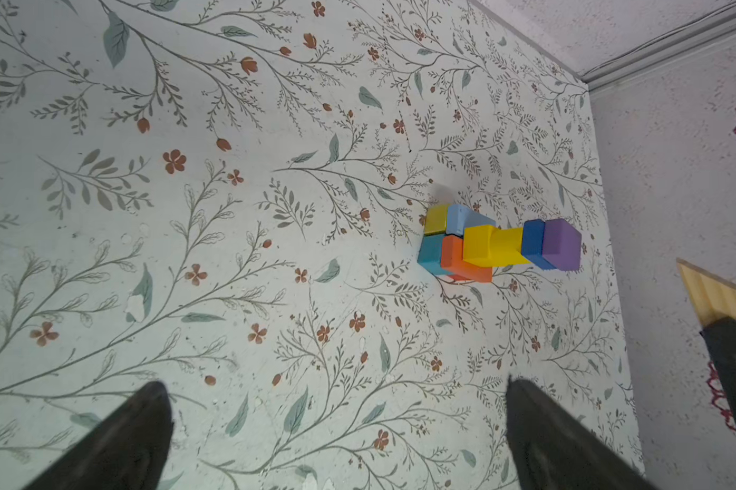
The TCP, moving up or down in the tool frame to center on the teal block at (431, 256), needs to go 12.4 cm down.
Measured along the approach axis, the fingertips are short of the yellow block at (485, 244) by 21.0 cm.
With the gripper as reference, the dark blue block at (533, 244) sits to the right.
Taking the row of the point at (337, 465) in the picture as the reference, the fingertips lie above it.
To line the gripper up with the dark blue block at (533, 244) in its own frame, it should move 15.9 cm to the right and 7.4 cm down.
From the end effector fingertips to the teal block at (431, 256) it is 28.2 cm.
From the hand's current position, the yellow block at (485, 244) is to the right.
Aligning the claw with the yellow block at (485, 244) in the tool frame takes 13.3 cm to the right and 9.3 cm down.
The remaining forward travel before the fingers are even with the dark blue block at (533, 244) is 18.0 cm.
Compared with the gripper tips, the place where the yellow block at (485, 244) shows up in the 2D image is higher.
